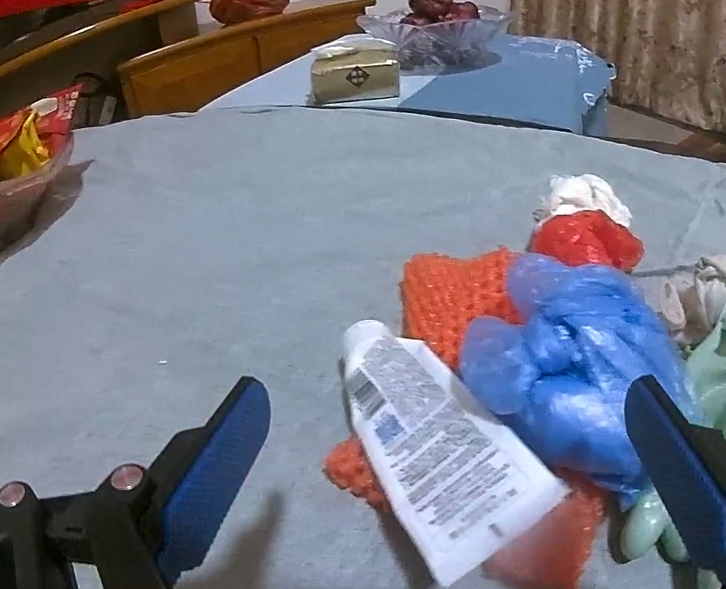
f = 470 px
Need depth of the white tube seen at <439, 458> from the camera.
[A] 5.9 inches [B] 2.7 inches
A
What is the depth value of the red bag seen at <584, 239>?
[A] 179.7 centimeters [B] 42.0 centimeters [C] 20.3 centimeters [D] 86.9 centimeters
C
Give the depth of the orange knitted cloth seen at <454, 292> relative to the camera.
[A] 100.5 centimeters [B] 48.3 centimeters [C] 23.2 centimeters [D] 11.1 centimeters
C
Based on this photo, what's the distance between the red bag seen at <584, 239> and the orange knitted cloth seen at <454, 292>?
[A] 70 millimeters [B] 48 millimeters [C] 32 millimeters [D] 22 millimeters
A
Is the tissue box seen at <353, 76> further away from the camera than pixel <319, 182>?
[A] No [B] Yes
B
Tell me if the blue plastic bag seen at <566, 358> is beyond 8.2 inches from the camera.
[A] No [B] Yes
A
